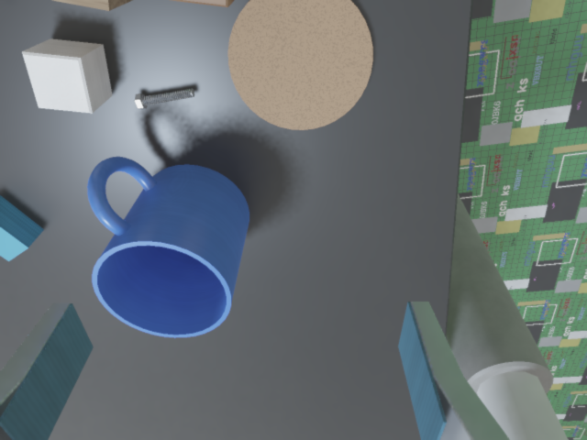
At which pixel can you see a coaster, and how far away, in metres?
(300, 60), 0.253 metres

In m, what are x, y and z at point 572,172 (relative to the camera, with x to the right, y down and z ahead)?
(0.753, -0.127, 1.088)

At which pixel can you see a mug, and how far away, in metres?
(179, 222), 0.251 metres

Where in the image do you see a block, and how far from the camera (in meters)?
[69, 75], 0.235 meters

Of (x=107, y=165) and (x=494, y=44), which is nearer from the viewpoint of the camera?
(x=107, y=165)

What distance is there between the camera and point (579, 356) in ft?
5.11

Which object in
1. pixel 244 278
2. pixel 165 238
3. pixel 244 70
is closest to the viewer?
pixel 165 238

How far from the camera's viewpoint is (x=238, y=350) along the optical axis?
1.453 ft

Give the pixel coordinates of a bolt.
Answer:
[161, 97]

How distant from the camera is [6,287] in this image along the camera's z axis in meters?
0.40

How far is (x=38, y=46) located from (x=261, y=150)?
150 millimetres

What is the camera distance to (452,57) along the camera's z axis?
252mm

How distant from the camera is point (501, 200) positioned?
3.772ft

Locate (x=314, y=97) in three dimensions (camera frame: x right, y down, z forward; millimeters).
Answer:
(14, -81, 267)

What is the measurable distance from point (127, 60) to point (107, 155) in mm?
76

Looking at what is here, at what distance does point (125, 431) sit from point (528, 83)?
1.08 meters

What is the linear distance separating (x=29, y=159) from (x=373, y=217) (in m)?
0.27

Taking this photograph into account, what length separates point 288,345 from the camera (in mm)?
433

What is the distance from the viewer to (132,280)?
0.30 metres

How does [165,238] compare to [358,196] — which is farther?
[358,196]

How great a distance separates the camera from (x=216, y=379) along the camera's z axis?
0.48 meters
